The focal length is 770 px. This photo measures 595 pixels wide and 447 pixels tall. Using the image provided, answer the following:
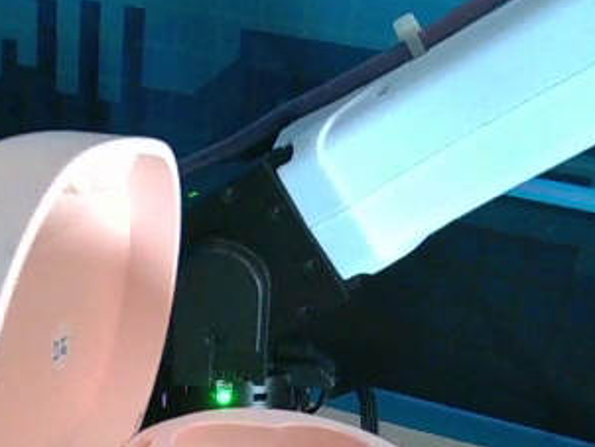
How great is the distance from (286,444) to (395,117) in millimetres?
171

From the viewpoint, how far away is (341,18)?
0.640 meters

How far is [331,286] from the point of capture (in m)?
0.267

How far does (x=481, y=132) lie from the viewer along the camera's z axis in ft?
0.823

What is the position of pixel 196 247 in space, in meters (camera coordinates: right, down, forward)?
(-0.034, 0.008, 0.258)

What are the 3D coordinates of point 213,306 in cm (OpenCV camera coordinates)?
(-2.9, 2.8, 25.9)

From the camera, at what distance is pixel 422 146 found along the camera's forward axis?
25.2 cm

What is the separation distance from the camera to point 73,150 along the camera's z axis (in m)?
0.064

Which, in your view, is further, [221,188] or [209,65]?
[209,65]

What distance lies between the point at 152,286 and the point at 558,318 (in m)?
0.616

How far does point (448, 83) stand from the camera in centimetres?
24.8

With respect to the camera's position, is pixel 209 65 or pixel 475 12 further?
pixel 209 65

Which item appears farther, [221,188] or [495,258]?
[495,258]

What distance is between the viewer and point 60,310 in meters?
0.079

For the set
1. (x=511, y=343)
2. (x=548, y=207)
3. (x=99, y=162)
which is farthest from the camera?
(x=511, y=343)

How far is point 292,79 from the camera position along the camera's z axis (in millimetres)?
663

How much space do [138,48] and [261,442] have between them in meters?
0.637

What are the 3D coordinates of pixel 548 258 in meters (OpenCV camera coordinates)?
(0.208, 0.031, 0.650)

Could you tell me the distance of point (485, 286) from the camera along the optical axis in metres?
0.669

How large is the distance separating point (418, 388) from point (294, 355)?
42.7cm

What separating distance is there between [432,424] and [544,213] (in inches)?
8.30

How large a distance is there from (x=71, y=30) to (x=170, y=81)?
0.103 meters

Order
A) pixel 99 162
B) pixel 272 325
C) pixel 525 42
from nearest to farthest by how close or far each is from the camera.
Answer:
pixel 99 162, pixel 525 42, pixel 272 325
